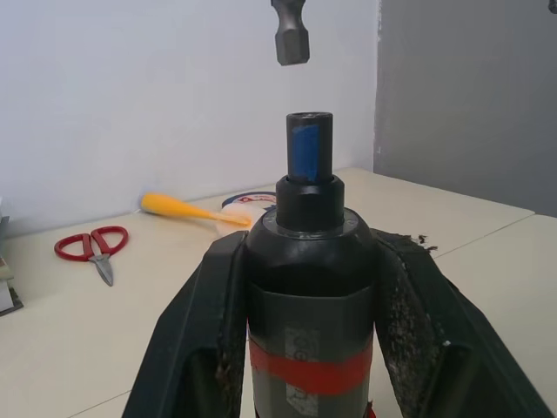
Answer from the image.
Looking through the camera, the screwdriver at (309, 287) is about 8 cm away.
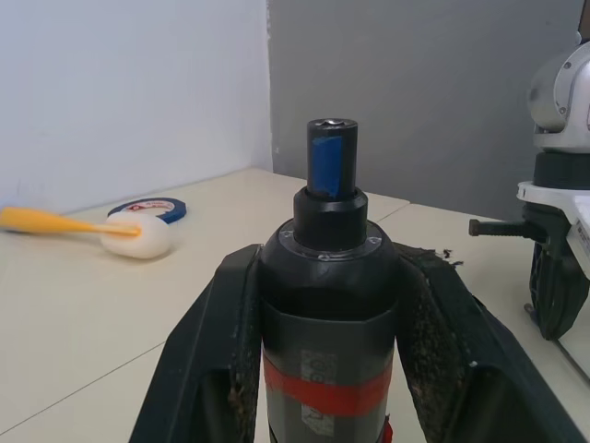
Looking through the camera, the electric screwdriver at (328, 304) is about 7 cm away.
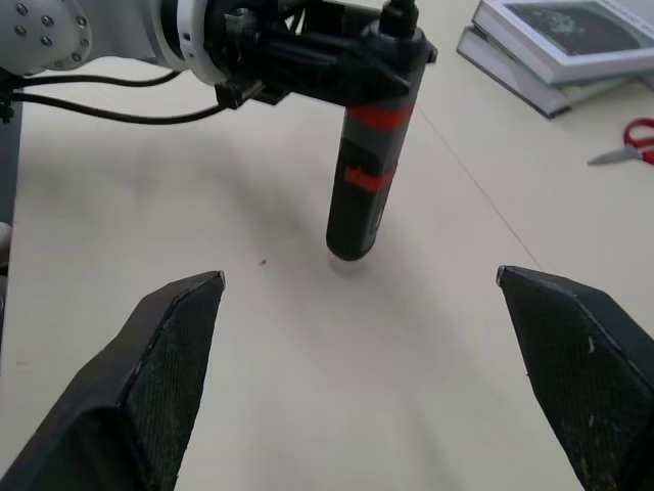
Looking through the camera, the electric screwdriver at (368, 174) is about 21 cm away.
